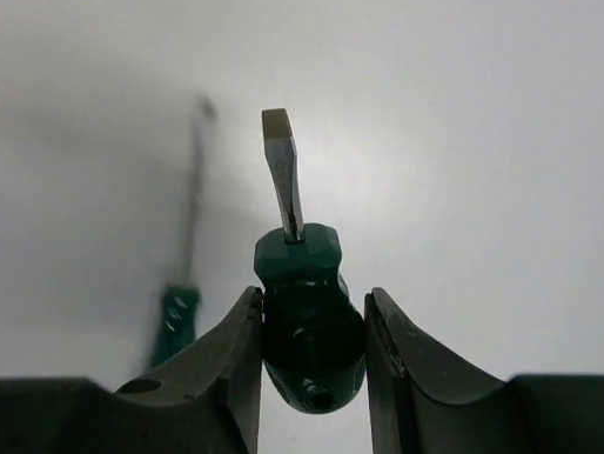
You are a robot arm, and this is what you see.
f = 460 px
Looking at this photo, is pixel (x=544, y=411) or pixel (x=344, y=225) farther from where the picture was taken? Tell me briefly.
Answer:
Pixel (x=344, y=225) is further away.
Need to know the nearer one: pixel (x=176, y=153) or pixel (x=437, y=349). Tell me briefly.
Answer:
Should be pixel (x=437, y=349).
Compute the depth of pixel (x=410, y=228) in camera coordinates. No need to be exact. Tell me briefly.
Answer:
It's roughly 30 cm from the lens.
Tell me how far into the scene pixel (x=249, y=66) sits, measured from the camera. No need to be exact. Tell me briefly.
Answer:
About 26 cm.
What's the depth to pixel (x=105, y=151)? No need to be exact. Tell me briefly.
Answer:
25 cm from the camera.
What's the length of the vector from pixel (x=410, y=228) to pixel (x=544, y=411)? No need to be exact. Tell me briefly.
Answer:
It comes to 26 cm.
